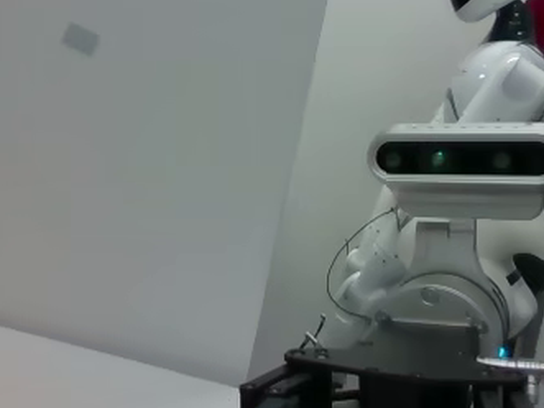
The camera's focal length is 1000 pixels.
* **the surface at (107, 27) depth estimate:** 85.6 centimeters
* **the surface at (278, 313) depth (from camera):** 281.8 centimeters
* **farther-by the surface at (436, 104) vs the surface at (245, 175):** 177.8 centimeters
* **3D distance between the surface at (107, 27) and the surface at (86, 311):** 25.2 centimeters
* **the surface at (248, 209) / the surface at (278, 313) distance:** 197.5 centimeters
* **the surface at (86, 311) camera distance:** 88.1 centimeters
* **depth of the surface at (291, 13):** 84.7 centimeters
